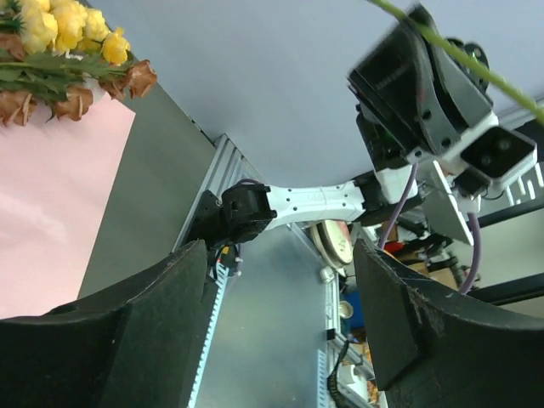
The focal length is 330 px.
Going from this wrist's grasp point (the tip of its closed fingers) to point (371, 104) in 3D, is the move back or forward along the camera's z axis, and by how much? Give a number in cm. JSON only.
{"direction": "forward", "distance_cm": 12.0}

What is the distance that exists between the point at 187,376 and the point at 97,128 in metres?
0.39

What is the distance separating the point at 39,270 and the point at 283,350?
1.606 ft

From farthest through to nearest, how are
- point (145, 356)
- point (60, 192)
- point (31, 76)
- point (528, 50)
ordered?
point (528, 50)
point (60, 192)
point (31, 76)
point (145, 356)

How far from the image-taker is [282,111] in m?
0.79

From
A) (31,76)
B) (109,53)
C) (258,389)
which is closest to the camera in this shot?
(31,76)

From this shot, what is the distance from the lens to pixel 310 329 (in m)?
0.82

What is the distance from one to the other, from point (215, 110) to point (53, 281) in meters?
0.54

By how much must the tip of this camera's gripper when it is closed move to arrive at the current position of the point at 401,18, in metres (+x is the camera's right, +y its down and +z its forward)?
(0.069, -0.123, 0.035)

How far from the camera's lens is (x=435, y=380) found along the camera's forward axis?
7.1 centimetres

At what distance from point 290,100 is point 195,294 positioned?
2.273 ft

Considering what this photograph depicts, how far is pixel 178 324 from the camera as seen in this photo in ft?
0.36

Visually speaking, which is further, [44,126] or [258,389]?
[258,389]

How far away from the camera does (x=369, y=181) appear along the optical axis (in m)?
0.64

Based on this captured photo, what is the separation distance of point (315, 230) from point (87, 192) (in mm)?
682

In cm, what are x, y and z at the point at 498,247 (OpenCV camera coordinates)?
(241.0, 46.9, 356.6)

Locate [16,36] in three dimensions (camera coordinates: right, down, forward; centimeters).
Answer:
(-29.8, -19.2, 37.7)

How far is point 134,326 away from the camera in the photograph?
0.257 ft

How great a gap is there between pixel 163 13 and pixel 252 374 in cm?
71.4

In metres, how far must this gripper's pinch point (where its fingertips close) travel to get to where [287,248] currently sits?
0.74

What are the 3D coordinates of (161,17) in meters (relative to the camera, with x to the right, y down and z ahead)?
(-0.234, -0.379, 0.666)

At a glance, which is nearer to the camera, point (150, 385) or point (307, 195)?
point (150, 385)

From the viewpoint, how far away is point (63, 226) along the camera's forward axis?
406 mm

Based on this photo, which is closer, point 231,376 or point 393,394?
point 393,394

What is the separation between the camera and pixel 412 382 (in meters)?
0.08

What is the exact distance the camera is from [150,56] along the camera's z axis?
2.359 feet

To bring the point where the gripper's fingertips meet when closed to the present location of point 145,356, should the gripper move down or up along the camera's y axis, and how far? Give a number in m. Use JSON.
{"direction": "down", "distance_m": 0.020}
